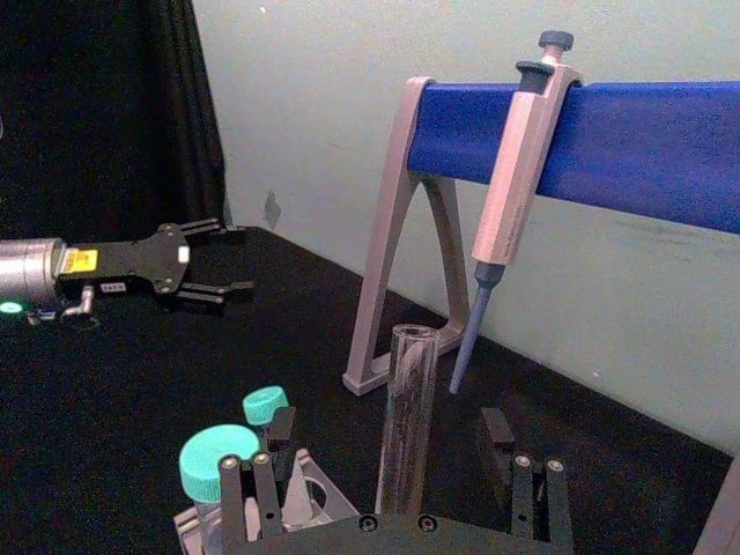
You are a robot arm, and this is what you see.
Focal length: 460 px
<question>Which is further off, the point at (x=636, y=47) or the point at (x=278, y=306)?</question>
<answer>The point at (x=278, y=306)</answer>
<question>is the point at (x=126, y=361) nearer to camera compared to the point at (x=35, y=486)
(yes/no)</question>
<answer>No</answer>
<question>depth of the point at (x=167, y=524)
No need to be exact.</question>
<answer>302 mm</answer>
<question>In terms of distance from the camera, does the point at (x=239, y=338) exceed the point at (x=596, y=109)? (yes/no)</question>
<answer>Yes</answer>
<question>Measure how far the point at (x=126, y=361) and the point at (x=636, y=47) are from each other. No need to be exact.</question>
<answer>546 mm</answer>
